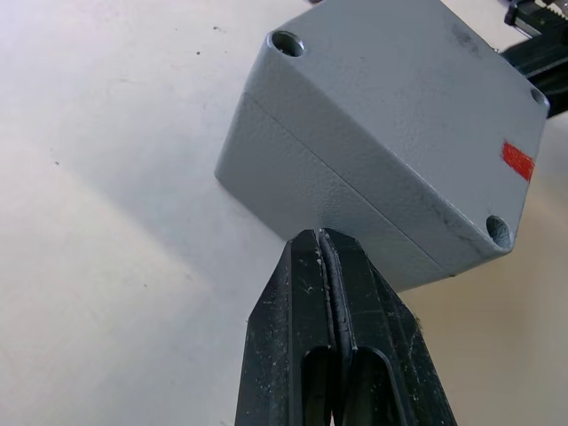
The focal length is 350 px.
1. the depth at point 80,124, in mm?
111 millimeters
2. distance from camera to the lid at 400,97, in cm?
8.1 centimeters
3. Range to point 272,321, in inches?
2.6 inches
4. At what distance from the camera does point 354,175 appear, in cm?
8.0 centimeters
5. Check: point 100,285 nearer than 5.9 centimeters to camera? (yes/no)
no
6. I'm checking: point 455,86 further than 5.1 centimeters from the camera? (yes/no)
yes
